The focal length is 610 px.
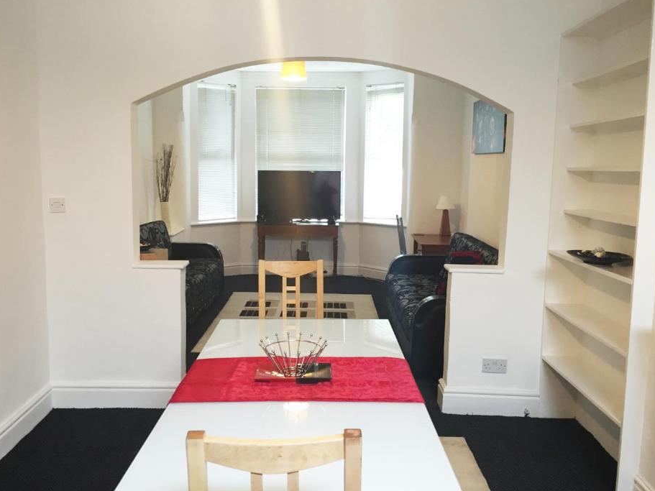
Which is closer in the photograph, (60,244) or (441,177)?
(60,244)

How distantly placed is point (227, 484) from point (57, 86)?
276 centimetres

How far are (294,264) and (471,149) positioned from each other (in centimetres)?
384

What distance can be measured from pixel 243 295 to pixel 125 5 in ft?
12.6

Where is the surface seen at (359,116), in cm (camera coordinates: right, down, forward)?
(42, -167, 782)

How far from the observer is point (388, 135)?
7608mm

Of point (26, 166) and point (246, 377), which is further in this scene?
point (26, 166)

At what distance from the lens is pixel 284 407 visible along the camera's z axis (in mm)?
1939

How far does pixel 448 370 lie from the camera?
145 inches

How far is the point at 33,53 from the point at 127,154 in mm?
739

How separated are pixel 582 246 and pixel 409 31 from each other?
1.57 m

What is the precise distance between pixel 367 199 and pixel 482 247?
2963mm

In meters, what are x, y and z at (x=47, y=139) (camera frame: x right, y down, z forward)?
(-1.61, -0.61, 3.46)

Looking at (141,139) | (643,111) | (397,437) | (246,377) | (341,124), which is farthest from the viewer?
(341,124)

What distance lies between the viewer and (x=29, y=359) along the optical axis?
3.40 m

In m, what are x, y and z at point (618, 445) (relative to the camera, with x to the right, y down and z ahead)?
(1.47, 1.01, 3.10)

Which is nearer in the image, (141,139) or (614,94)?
(614,94)

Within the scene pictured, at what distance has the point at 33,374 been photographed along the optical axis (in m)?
3.44

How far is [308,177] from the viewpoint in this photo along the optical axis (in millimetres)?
7687

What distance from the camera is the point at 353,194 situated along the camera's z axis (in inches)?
314

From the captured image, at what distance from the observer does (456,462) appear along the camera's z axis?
3.10 metres

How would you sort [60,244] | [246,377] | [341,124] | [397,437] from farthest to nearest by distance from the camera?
[341,124], [60,244], [246,377], [397,437]

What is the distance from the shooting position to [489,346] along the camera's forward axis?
365cm
